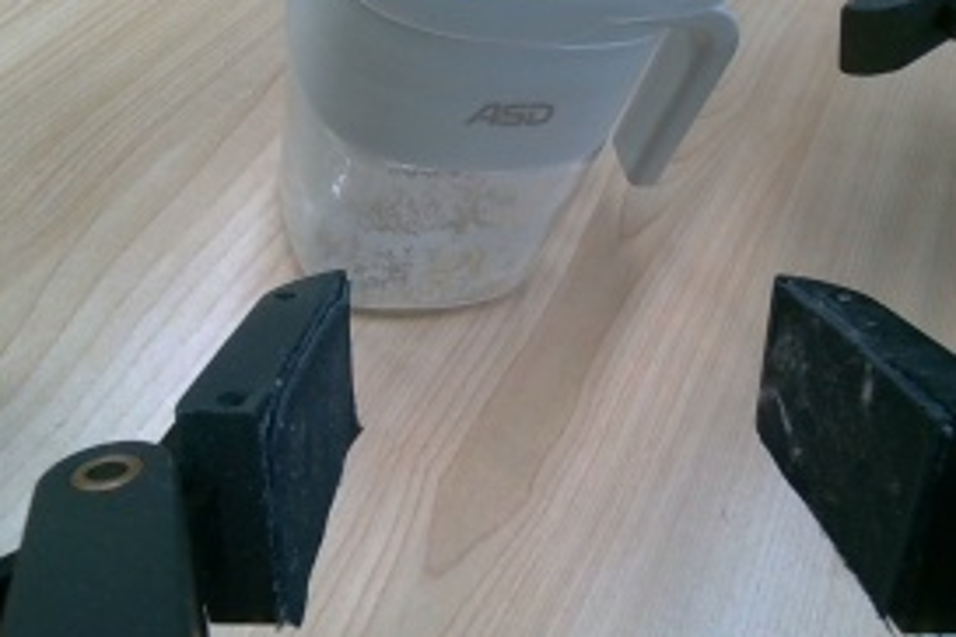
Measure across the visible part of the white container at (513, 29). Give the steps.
Actual span ≈ 10.6 cm
Opposite edges: (292, 103), (702, 103)
Span in the image = 702 - 292 = 410 px
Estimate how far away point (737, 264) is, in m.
0.264
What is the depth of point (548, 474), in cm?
20.8
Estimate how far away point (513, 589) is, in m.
0.191
